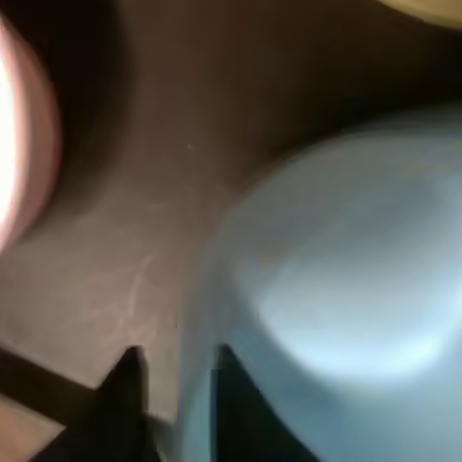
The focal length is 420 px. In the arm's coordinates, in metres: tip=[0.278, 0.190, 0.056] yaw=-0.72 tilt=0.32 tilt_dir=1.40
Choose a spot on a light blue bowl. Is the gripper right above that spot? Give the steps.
Light blue bowl: at (370, 282)
Going straight down, the gripper lands at: (202, 296)
Error right in the image ~ 0.056 m
Error up in the image ~ 0.011 m
Image right, in the arm's axes = (cos(yaw), sin(yaw)) = (cos(-0.72), sin(-0.72)) = (0.752, -0.659)
Image up, in the arm's axes = (-sin(yaw), cos(yaw)) = (0.659, 0.752)
Move = error right * image right + error up * image up = 0.056 * (0.752, -0.659) + 0.011 * (0.659, 0.752) = (0.049, -0.029) m
New position = tip + move = (0.278, 0.190) + (0.049, -0.029) = (0.327, 0.161) m
Distance to move = sqrt(0.049**2 + (-0.029)**2) = 0.057 m
Lined up (within 0.02 m)? 0.057 >= 0.02, so no
